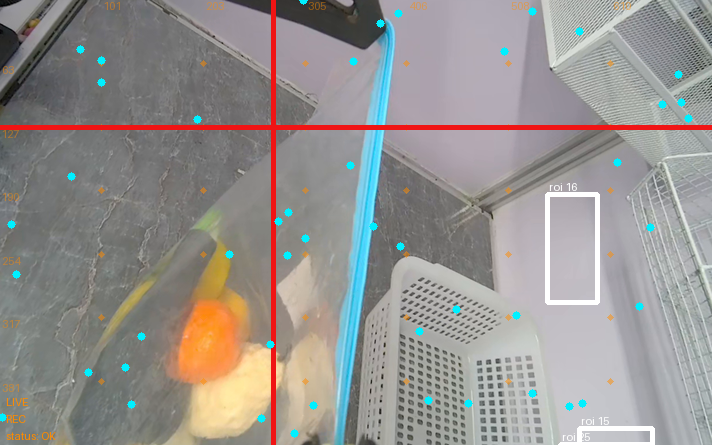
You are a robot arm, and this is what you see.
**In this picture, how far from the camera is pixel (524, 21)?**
55.2 cm.

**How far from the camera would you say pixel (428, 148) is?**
74.7 cm.

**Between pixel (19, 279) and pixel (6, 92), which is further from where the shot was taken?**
Pixel (6, 92).

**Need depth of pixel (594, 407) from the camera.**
53.5 cm.

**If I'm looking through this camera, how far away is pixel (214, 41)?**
54.1 cm.

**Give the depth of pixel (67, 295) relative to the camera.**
32.4 cm.

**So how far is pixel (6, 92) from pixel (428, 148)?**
61.1 cm.

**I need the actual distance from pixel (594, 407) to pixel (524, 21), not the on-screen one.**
49.7 cm.

